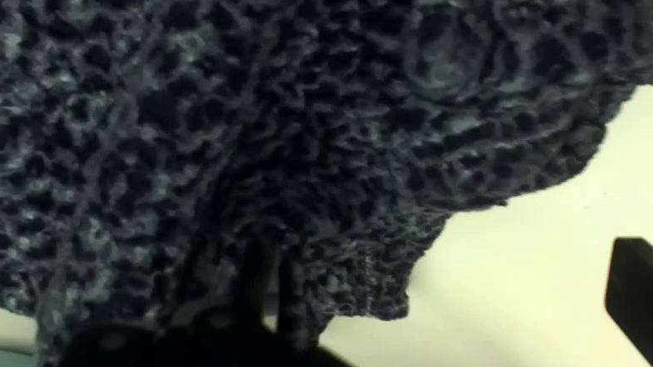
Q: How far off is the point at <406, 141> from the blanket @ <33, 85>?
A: 13.6 cm.
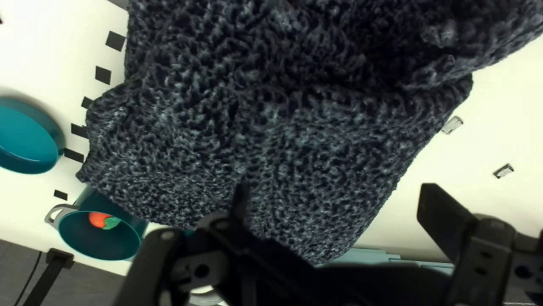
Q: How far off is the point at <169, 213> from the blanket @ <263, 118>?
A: 24.6 cm.
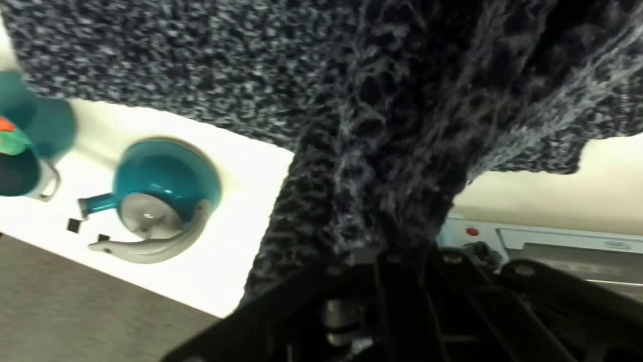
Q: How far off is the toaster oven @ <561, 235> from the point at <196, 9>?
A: 45.5 cm.
